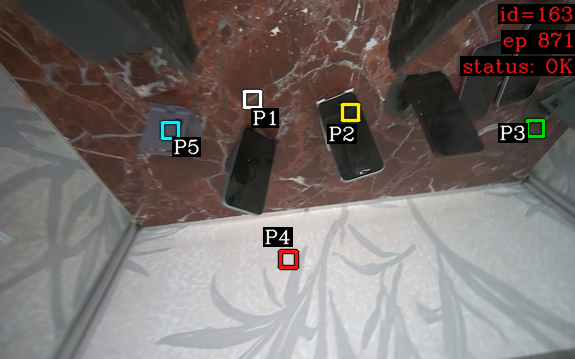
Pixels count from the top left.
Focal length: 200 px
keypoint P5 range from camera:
32.8 cm
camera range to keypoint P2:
34.8 cm
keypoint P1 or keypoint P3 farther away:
keypoint P3
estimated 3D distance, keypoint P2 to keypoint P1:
17.7 cm
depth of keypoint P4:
51.8 cm
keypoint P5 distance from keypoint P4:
37.7 cm
